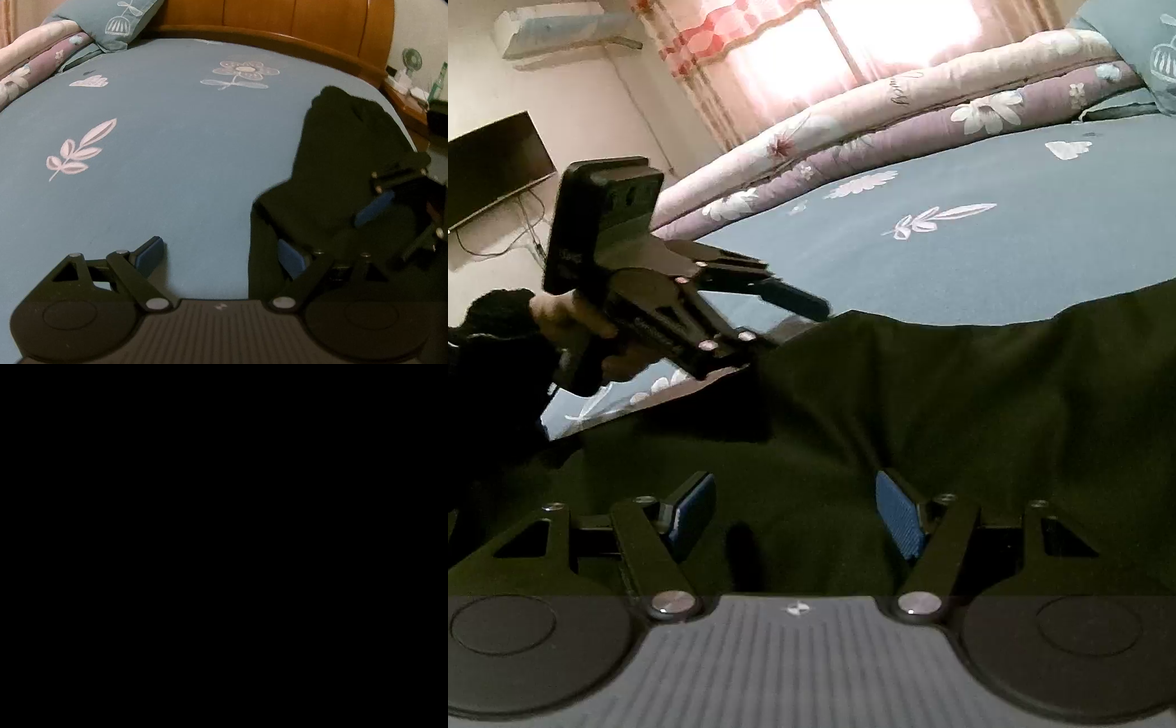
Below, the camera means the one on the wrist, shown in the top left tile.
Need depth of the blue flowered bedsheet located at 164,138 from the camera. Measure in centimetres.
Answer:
About 24.9 cm
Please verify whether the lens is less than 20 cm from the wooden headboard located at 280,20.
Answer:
No
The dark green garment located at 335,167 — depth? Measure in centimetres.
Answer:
About 21.2 cm
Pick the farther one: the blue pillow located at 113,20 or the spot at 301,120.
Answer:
The blue pillow located at 113,20
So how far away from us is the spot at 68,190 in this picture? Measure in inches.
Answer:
About 7.2 in
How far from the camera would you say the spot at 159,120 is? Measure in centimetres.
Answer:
About 27.8 cm
